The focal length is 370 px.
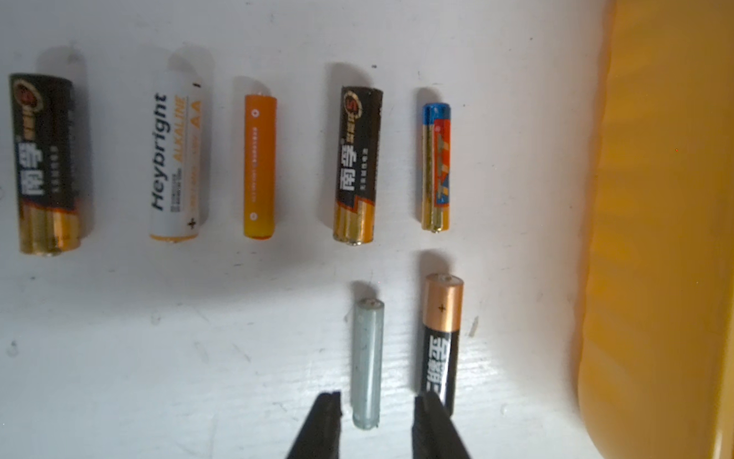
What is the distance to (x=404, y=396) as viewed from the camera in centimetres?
15.1

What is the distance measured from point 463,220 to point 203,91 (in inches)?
3.98

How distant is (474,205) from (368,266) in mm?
45

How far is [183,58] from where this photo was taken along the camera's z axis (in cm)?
11.9

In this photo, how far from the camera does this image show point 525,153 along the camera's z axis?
0.140 metres

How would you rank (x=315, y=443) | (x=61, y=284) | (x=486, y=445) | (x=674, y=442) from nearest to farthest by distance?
(x=315, y=443) → (x=674, y=442) → (x=61, y=284) → (x=486, y=445)

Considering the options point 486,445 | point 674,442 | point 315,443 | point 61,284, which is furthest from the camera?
point 486,445

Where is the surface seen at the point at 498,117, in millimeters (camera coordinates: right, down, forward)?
(50, -40, 136)

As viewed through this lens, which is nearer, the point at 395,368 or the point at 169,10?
the point at 169,10

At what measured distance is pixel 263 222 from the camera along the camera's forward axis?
123 millimetres

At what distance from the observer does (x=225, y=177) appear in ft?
0.418

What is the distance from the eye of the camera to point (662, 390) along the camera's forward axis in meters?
0.111

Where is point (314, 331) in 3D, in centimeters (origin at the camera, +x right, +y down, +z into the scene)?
(-1.9, 3.5, 14.1)

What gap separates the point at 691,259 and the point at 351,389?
0.116 meters

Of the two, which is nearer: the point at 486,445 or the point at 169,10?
the point at 169,10

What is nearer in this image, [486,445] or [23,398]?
[23,398]

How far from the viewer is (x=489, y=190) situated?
14.1 centimetres

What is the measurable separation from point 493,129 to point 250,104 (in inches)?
3.42

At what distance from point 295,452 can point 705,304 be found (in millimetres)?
107

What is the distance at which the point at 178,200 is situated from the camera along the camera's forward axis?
0.377 ft

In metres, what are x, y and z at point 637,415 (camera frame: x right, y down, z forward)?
(0.087, 0.055, 0.121)

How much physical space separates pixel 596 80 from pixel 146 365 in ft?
0.631

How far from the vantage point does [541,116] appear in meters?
0.138
